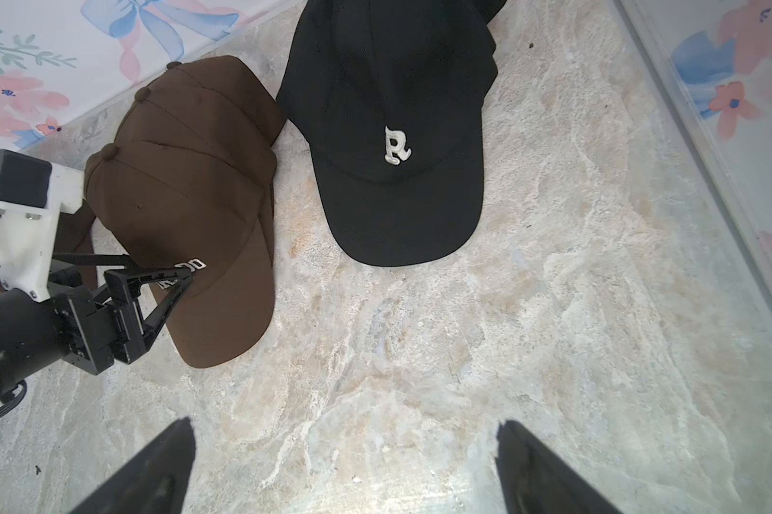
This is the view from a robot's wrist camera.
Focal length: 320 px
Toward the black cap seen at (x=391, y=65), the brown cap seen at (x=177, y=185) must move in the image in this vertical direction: up.
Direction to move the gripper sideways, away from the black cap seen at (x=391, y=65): left.
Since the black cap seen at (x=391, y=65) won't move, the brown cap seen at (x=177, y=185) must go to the right in the image to meet it.
